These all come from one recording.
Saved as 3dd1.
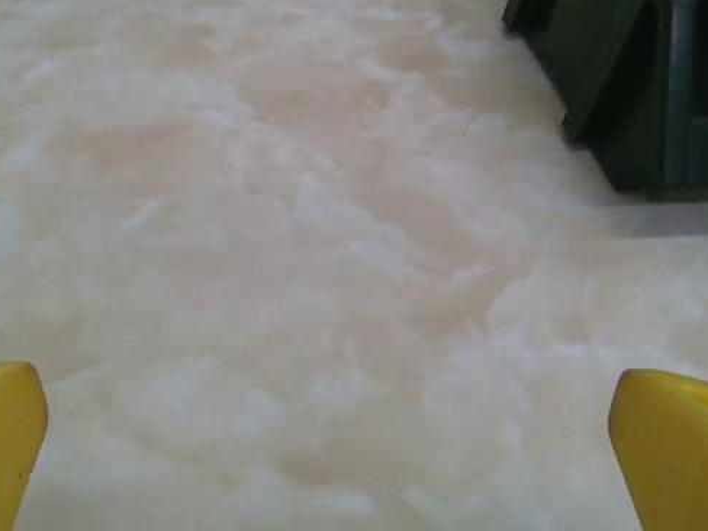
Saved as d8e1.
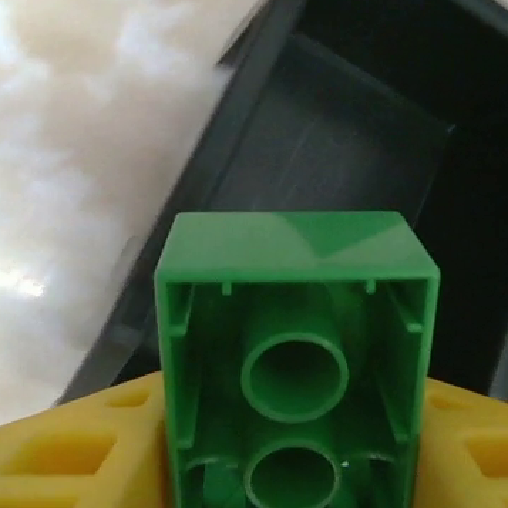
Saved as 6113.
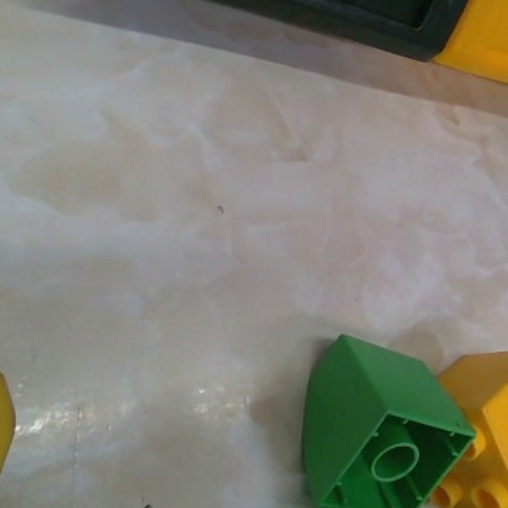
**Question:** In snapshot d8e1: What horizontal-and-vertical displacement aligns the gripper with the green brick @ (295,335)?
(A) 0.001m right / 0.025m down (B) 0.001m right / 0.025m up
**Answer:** (B) 0.001m right / 0.025m up

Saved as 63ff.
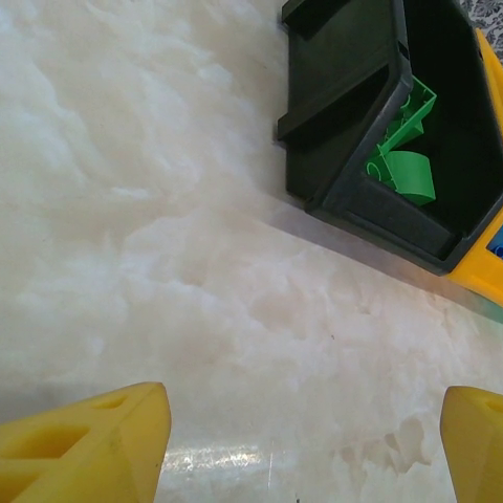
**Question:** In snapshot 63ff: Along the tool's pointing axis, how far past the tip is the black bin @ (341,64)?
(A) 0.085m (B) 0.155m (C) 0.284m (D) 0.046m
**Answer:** (B) 0.155m

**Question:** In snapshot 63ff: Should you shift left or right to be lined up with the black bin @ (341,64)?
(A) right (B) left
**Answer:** (A) right

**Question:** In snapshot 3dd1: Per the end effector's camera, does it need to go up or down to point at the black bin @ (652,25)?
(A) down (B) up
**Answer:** (B) up

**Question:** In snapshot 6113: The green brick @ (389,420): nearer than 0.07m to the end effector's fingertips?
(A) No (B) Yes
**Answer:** (B) Yes

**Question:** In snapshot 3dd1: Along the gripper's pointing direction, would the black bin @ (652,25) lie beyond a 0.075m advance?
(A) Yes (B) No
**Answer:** (A) Yes

